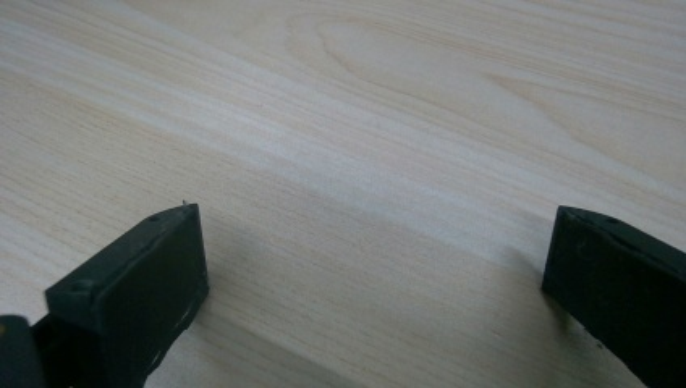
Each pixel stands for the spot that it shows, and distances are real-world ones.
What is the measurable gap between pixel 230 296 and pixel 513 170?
0.094 meters

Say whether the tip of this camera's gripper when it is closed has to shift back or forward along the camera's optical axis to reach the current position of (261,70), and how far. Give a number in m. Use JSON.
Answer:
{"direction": "forward", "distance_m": 0.020}

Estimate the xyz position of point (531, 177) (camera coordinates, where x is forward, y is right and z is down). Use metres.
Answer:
(0.111, 0.060, -0.005)

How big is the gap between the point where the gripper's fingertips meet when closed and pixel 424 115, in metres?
0.040

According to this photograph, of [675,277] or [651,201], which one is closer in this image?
[675,277]

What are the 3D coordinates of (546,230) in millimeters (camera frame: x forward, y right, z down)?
(103, 60, 11)

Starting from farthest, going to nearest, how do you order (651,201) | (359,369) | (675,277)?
(651,201)
(359,369)
(675,277)

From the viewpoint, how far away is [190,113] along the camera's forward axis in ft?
0.405

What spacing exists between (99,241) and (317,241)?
64 millimetres

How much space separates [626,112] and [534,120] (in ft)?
0.111

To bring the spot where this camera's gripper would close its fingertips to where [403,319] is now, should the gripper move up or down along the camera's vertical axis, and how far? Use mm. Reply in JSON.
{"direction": "down", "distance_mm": 26}

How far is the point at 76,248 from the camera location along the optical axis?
10.1cm

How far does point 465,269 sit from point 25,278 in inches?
4.83

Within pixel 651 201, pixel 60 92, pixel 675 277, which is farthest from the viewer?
pixel 60 92

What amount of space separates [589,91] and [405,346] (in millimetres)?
113

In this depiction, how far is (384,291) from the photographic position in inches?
3.75

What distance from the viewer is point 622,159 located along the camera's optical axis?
0.114 meters

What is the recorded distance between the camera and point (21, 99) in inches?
5.00

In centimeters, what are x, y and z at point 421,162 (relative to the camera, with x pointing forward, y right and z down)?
(11.4, 2.6, -1.0)

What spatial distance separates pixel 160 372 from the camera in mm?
87

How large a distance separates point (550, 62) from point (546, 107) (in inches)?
0.93

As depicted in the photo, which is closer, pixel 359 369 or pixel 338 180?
pixel 359 369

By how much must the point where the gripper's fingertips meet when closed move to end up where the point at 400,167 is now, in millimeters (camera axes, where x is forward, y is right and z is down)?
(1, 10, -15)

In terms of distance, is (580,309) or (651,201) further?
(651,201)

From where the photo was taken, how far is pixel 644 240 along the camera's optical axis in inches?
2.60

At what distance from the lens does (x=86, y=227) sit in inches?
4.10

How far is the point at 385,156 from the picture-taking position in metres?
0.115
